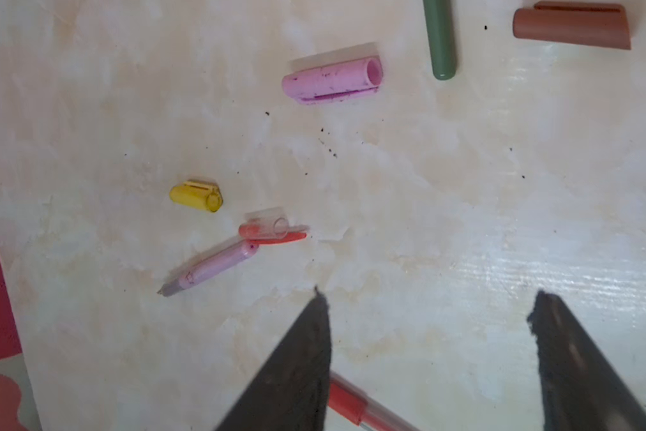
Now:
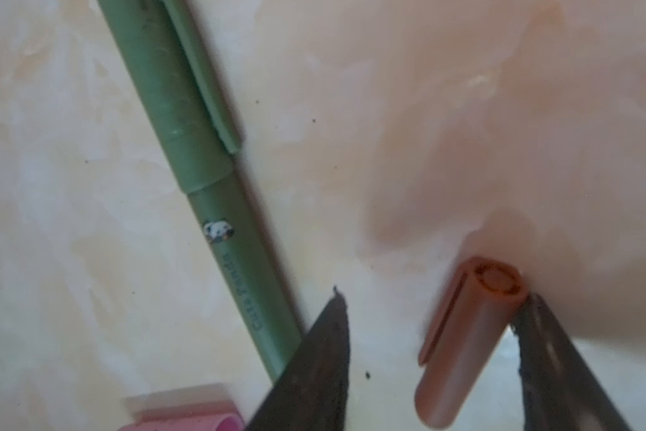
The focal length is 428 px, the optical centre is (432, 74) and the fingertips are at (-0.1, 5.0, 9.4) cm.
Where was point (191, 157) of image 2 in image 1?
out of view
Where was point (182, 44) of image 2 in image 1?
out of view
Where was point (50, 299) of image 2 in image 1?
out of view
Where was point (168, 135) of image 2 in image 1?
out of view
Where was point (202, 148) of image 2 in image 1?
out of view
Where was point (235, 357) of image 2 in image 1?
[391, 20]
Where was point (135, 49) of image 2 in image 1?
out of view
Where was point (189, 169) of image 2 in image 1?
out of view
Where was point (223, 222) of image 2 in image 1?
out of view
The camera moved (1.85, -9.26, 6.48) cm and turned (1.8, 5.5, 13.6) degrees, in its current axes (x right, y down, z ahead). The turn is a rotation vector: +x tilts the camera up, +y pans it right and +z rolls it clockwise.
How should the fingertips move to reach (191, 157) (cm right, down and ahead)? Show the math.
In image 1: out of view, so can't triangulate
Depth ≈ 10.6 cm
Right of the camera ≈ -6.0 cm
Down from the camera ≈ 1.9 cm
From the fingertips = (right, down, depth) − fingertips = (-6.0, 1.9, 10.6) − (-0.1, 5.0, 9.4) = (-5.9, -3.1, 1.2) cm
If I closed now, would that point be between the fingertips? no
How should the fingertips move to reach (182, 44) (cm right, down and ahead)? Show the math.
In image 1: out of view, so can't triangulate
Depth ≈ 10.5 cm
Right of the camera = (x − centre x) × depth ÷ focal length = (182 − 432) × 10.5 ÷ 428 = -6.1 cm
Down from the camera = (y − centre y) × depth ÷ focal length = (44 − 74) × 10.5 ÷ 428 = -0.7 cm
From the fingertips = (right, down, depth) − fingertips = (-6.1, -0.7, 10.5) − (-0.1, 5.0, 9.4) = (-6.0, -5.7, 1.1) cm
If I closed now, would that point be between the fingertips? no
